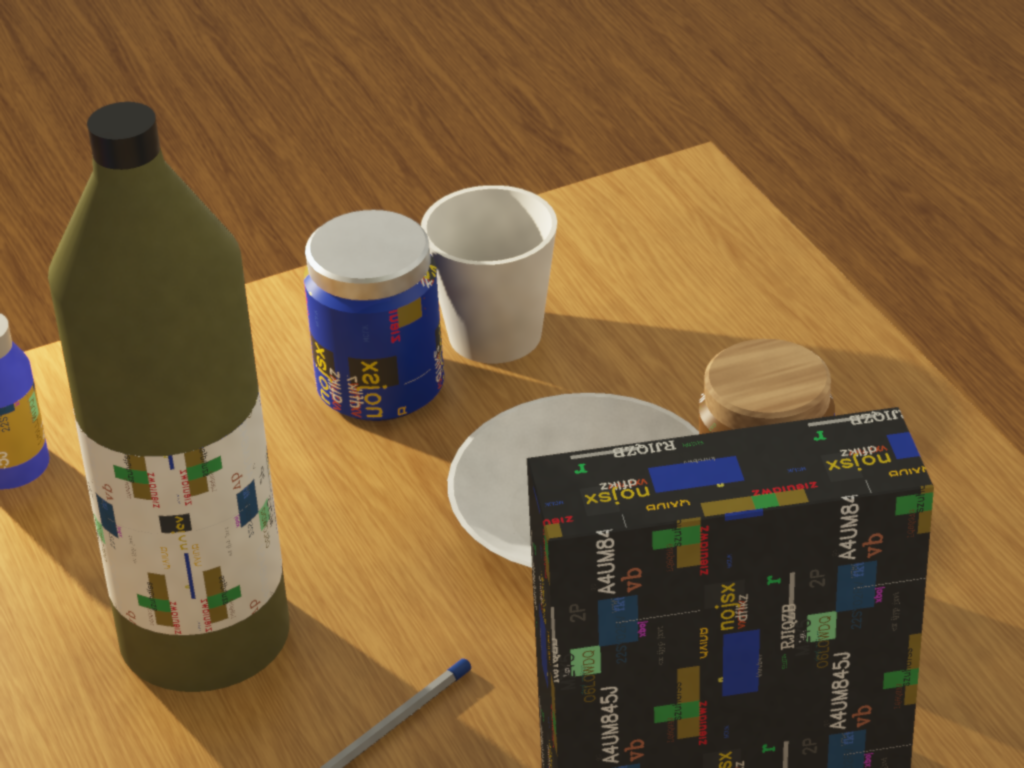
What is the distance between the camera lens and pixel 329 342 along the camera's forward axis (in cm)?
141.2

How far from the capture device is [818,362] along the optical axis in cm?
124.4

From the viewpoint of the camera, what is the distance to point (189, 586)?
48.79 inches

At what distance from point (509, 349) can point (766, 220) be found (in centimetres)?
20.6

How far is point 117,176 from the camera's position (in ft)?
3.686

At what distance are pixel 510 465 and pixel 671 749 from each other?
0.284m

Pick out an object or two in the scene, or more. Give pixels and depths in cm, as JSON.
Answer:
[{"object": "bottle", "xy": [169, 416], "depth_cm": 117.3}]

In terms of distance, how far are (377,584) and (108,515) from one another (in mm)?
172

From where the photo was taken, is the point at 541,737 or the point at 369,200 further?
the point at 369,200

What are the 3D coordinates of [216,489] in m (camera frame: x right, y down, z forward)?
(-0.139, 0.050, 1.209)

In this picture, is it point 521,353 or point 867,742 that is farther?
point 521,353

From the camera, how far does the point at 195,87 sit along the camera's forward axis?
329.6 cm

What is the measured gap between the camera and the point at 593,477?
42.75 inches

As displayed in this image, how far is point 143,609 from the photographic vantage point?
1.255 metres

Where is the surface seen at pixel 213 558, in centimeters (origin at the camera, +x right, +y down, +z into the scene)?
(-14.3, 8.4, 123.3)

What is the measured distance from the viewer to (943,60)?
3.273 m

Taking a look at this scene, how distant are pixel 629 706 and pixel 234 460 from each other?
8.89 inches
